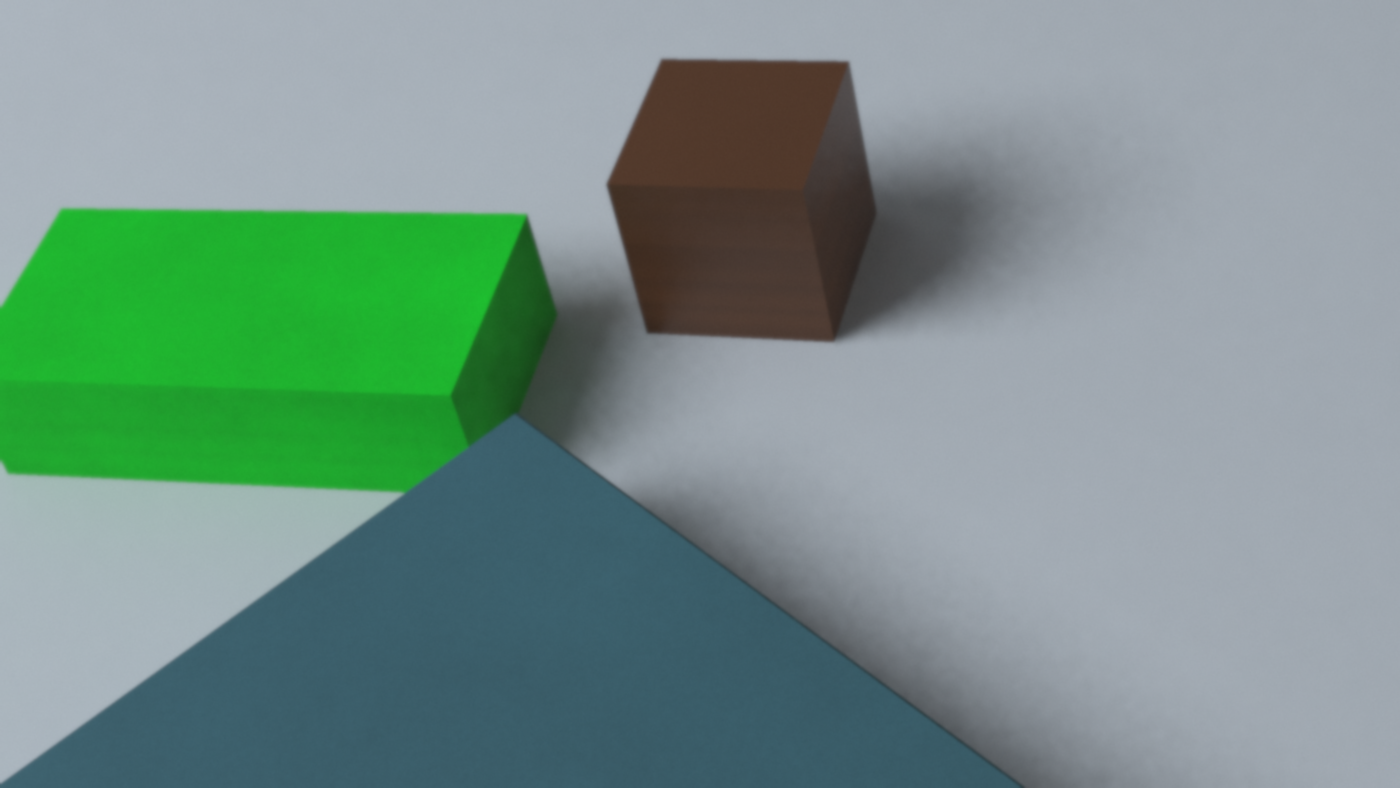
[request] distance camera the spot at <1281, 670>
I need it in meters.
[reply] 0.358
[request] Need to know the nearer one: the spot at <7, 68> or the block @ <268, 345>.
[reply] block @ <268, 345>
[request] Checking: how far is the cube @ <745, 198> from my camera right now? I need it in meters.
[reply] 0.406
[request] the depth at the spot at <917, 738>? I need it in meters.
[reply] 0.331
[request] Between the spot at <793, 560> and the cube @ <745, 198>, what's the distance? I need it in meters.
[reply] 0.058
[request] How much is the distance from the spot at <1020, 403> to the block @ <268, 345>? I need it in meters.
[reply] 0.120
[request] Which one is closer up, the spot at <998, 58> or the spot at <162, 755>?
[reply] spot at <162, 755>
